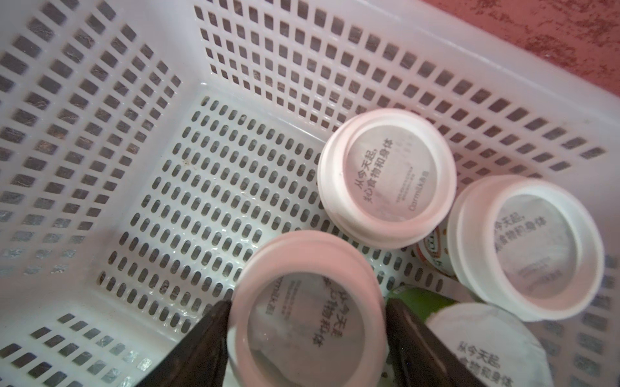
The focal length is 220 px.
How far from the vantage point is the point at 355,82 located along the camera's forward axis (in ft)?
0.46

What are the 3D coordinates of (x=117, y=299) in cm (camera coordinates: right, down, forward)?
(-14.6, 8.0, 16.8)

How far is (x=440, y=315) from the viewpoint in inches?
4.27

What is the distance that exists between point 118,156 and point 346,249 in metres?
0.18

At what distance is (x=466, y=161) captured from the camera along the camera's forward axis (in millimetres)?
151

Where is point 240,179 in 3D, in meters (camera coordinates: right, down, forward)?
(-0.056, -0.008, 0.186)

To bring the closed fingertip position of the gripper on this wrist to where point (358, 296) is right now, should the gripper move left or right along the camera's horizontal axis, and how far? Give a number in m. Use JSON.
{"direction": "right", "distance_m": 0.019}

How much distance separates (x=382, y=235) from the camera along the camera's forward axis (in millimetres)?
108

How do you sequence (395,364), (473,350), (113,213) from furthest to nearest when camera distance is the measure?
(113,213) > (473,350) > (395,364)

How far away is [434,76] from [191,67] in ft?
0.60

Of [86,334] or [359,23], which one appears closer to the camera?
[359,23]

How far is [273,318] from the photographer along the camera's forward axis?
0.09 metres

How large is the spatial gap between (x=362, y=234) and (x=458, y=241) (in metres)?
0.05

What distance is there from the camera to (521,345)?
10.8 centimetres

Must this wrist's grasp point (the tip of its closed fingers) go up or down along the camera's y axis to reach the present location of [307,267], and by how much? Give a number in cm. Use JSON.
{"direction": "up", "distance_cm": 2.3}

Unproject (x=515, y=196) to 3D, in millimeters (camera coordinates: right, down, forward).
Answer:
(113, 4, 117)

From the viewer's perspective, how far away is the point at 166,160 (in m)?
0.19

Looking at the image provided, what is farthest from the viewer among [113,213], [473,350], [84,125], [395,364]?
[113,213]

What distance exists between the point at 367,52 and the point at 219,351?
152 mm

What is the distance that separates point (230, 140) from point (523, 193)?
8.01 inches

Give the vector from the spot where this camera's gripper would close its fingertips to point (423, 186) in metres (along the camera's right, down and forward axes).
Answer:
(0.063, -0.052, 0.022)

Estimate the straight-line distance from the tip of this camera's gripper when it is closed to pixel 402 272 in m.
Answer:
0.12

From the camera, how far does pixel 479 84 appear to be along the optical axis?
0.364 ft

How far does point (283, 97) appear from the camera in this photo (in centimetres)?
17.8

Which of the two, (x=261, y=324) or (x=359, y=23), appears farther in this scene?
(x=359, y=23)

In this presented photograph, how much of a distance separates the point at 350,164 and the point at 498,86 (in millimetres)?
81

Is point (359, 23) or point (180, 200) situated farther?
point (180, 200)
